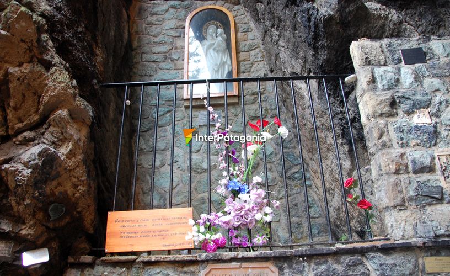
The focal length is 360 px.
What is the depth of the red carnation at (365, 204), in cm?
211.1
